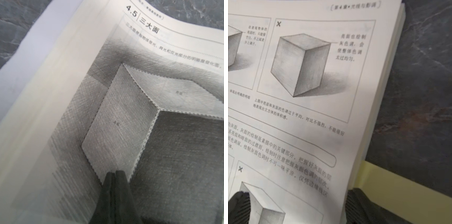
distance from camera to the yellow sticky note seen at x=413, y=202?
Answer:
about 11.9 centimeters
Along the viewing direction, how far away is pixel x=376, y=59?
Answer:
about 11.8 centimeters
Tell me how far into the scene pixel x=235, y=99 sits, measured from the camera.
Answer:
about 13.7 centimeters
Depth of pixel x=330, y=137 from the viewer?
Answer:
about 12.1 centimeters
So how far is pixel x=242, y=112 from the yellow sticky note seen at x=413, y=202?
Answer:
about 13.3 centimeters
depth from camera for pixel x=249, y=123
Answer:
about 13.2 centimeters
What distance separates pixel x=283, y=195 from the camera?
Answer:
about 12.5 centimeters
